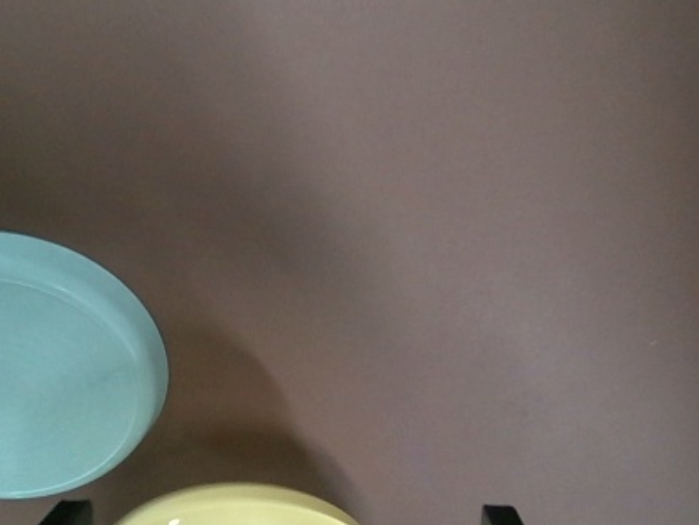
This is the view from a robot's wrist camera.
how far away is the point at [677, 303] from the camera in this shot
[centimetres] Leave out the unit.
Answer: 40.6
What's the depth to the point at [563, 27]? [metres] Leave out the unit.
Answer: 0.332
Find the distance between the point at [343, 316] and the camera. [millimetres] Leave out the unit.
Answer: 383
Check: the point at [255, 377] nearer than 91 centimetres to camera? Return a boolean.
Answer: true
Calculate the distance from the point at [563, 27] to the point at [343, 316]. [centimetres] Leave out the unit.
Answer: 19.3
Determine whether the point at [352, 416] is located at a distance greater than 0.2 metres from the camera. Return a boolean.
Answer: true
